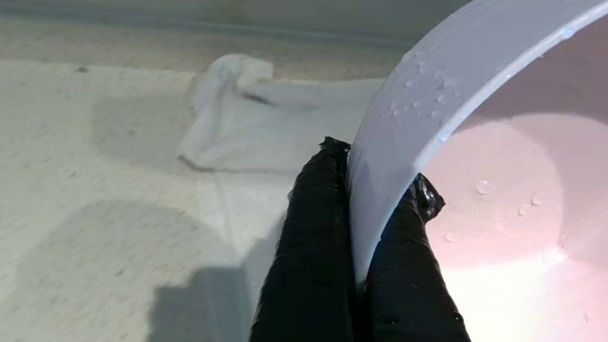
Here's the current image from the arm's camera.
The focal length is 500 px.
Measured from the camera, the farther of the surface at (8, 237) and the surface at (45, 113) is the surface at (45, 113).
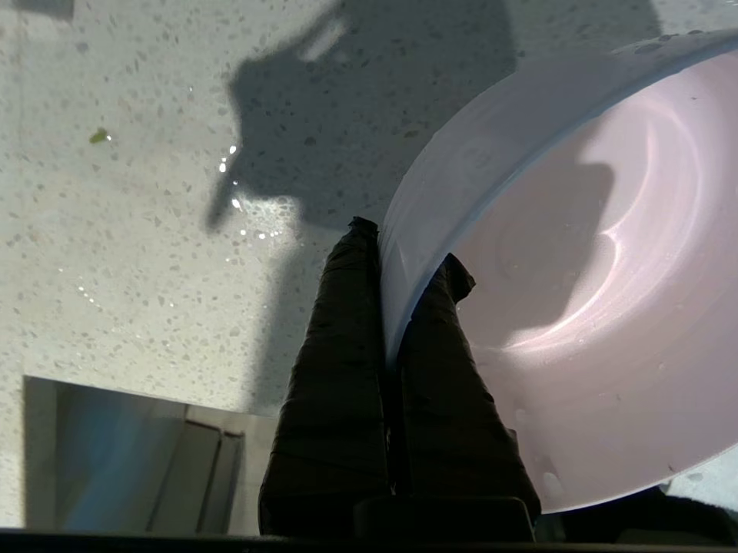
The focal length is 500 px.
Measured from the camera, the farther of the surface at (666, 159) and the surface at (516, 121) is the surface at (666, 159).
